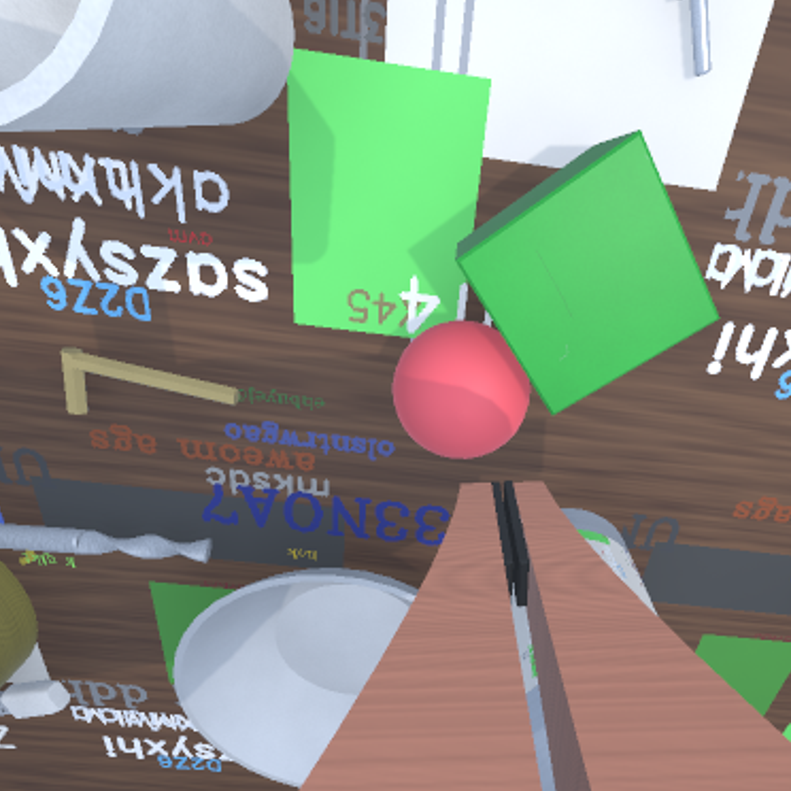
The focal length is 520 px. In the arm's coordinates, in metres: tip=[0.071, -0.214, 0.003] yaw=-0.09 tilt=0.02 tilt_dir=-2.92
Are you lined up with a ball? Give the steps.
Ball: at (460, 390)
Going straight down, the gripper lands at: (493, 433)
Error right in the image ~ -0.009 m
Error up in the image ~ 0.013 m
Image right, in the arm's axes = (cos(yaw), sin(yaw)) = (cos(-0.09), sin(-0.09)) = (0.996, -0.090)
Image up, in the arm's axes = (-sin(yaw), cos(yaw)) = (0.090, 0.996)
Move = error right * image right + error up * image up = -0.009 * (0.996, -0.090) + 0.013 * (0.090, 0.996) = (-0.008, 0.014) m
Target = tip + move = (0.071, -0.214) + (-0.008, 0.014) = (0.063, -0.200) m
Length of the move = sqrt((-0.008)**2 + 0.014**2) = 0.016 m
Lined up (within 0.02 m)? 0.016 < 0.02, so yes
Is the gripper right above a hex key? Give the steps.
Hex key: at (130, 373)
Going straight down, the gripper lands at: (493, 433)
Error right in the image ~ -0.122 m
Error up in the image ~ 0.008 m
Image right, in the arm's axes = (cos(yaw), sin(yaw)) = (cos(-0.09), sin(-0.09)) = (0.996, -0.090)
Image up, in the arm's axes = (-sin(yaw), cos(yaw)) = (0.090, 0.996)
Move = error right * image right + error up * image up = -0.122 * (0.996, -0.090) + 0.008 * (0.090, 0.996) = (-0.121, 0.019) m
Target = tip + move = (0.071, -0.214) + (-0.121, 0.019) = (-0.050, -0.195) m
Length of the move = sqrt((-0.121)**2 + 0.019**2) = 0.122 m
Lined up (within 0.02 m)? 0.122 >= 0.02, so no
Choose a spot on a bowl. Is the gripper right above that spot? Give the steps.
Bowl: at (285, 664)
Going straight down, the gripper lands at: (493, 433)
Error right in the image ~ -0.093 m
Error up in the image ~ -0.135 m
Image right, in the arm's axes = (cos(yaw), sin(yaw)) = (cos(-0.09), sin(-0.09)) = (0.996, -0.090)
Image up, in the arm's axes = (-sin(yaw), cos(yaw)) = (0.090, 0.996)
Move = error right * image right + error up * image up = -0.093 * (0.996, -0.090) + (-0.135) * (0.090, 0.996) = (-0.105, -0.126) m
Target = tip + move = (0.071, -0.214) + (-0.105, -0.126) = (-0.034, -0.340) m
Length of the move = sqrt((-0.105)**2 + (-0.126)**2) = 0.164 m
Lined up (within 0.02 m)? 0.164 >= 0.02, so no
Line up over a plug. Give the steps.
Plug: at (30, 698)
Going straight down, the gripper lands at: (493, 433)
Error right in the image ~ -0.216 m
Error up in the image ~ -0.150 m
Image right, in the arm's axes = (cos(yaw), sin(yaw)) = (cos(-0.09), sin(-0.09)) = (0.996, -0.090)
Image up, in the arm's axes = (-sin(yaw), cos(yaw)) = (0.090, 0.996)
Move = error right * image right + error up * image up = -0.216 * (0.996, -0.090) + (-0.150) * (0.090, 0.996) = (-0.229, -0.130) m
Target = tip + move = (0.071, -0.214) + (-0.229, -0.130) = (-0.158, -0.344) m
Length of the move = sqrt((-0.229)**2 + (-0.130)**2) = 0.263 m
Lined up before the move (within 0.02 m)? 0.263 >= 0.02, so no
